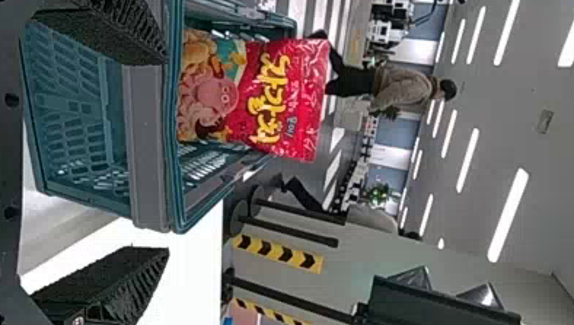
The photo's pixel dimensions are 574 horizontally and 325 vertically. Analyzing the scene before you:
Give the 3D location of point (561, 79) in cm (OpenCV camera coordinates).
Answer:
(283.6, -86.0, 321.2)

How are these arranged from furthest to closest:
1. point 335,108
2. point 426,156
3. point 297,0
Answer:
point 426,156 → point 335,108 → point 297,0

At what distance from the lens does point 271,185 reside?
11.550 feet

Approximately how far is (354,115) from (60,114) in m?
6.678

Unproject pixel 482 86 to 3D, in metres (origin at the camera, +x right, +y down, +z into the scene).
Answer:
(3.716, -1.440, 5.911)

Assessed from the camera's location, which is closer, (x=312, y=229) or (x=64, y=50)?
(x=64, y=50)

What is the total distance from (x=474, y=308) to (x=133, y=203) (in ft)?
6.055

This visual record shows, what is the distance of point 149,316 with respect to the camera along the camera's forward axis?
0.539 metres

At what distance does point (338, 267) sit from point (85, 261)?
7.932 ft

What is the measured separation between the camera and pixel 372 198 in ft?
34.993

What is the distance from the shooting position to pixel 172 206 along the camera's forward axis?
26.1 centimetres

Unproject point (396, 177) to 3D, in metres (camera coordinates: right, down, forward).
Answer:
(5.069, 0.665, 14.552)

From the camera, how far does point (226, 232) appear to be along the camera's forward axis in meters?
2.622

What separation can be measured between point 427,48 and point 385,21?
5692 mm

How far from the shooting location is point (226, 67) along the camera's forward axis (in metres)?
0.413

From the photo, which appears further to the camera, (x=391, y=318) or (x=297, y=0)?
(x=297, y=0)

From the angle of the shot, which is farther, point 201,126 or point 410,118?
point 410,118

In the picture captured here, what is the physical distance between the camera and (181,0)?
0.230m

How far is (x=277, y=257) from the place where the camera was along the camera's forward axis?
263.5 centimetres

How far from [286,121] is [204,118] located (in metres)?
0.113

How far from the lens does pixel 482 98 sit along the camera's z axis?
5.775 meters

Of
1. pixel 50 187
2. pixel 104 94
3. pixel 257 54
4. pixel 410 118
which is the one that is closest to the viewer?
pixel 104 94

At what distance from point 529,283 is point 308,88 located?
3.094m
